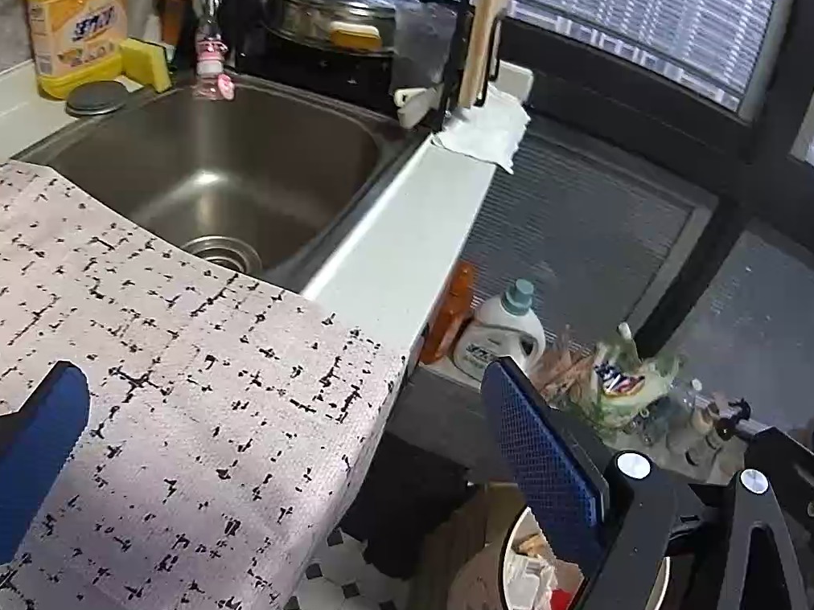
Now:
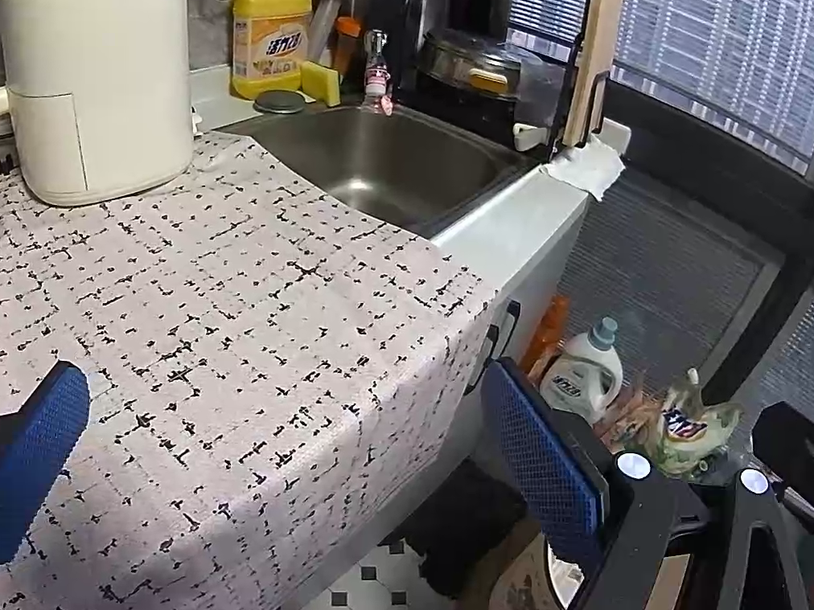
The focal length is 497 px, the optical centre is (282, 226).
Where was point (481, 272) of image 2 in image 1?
[378, 332]
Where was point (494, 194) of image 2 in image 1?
[380, 190]
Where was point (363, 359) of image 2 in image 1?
[233, 524]
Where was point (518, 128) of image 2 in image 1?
[401, 95]
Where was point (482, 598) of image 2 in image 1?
[437, 578]
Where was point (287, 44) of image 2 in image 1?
[98, 24]
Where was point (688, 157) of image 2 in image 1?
[604, 99]
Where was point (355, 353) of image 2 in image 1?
[219, 515]
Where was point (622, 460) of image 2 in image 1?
on the gripper
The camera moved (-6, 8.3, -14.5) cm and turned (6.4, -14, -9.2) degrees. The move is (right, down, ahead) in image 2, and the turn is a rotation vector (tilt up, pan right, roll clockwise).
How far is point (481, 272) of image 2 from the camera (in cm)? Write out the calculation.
Same point in image 1: (378, 332)
Lens distortion: too large to triangulate
Depth by eye: about 45.6 cm
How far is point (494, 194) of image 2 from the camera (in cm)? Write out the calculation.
Same point in image 1: (380, 190)
Lens distortion: too large to triangulate
Depth by eye: about 57.2 cm
